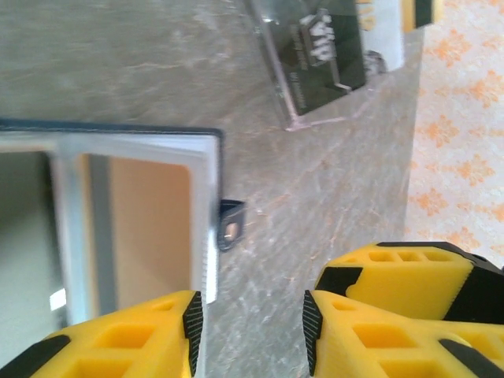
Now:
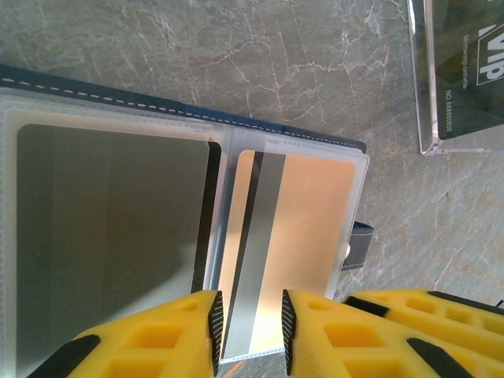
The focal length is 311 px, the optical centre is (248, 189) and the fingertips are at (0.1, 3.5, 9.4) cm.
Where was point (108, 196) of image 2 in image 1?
out of view
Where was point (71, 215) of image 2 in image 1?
out of view
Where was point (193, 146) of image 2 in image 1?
[22, 158]
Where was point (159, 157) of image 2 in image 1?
out of view
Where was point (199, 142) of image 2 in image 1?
[29, 153]
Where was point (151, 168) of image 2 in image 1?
out of view
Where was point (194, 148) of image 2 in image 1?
[23, 160]
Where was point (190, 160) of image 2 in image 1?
[18, 171]
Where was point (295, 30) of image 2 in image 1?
[120, 34]
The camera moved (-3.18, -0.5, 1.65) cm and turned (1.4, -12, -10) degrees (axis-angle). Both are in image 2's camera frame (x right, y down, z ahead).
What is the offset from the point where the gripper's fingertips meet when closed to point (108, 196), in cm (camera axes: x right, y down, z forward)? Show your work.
Match in image 1: out of view, so can't triangulate
Depth: about 8.2 cm
Right of the camera = (x - centre x) * depth / focal length = (108 - 248) * 8.2 / 311 = -3.7 cm
Down from the camera = (y - centre y) * depth / focal length = (196 - 189) * 8.2 / 311 = 0.2 cm
From the fingertips = (right, down, depth) - fingertips = (-3.7, 0.2, 8.2) - (0.1, 3.5, 9.4) = (-3.8, -3.3, -1.2) cm
Is that point where the fingertips would close? no
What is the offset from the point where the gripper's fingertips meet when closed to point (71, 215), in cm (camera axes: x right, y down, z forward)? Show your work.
Match in image 1: out of view, so can't triangulate
Depth: about 7.7 cm
Right of the camera = (x - centre x) * depth / focal length = (71 - 248) * 7.7 / 311 = -4.4 cm
Down from the camera = (y - centre y) * depth / focal length = (215 - 189) * 7.7 / 311 = 0.6 cm
From the fingertips = (right, down, depth) - fingertips = (-4.4, 0.6, 7.7) - (0.1, 3.5, 9.4) = (-4.5, -2.9, -1.7) cm
Is that point where the fingertips would close? no
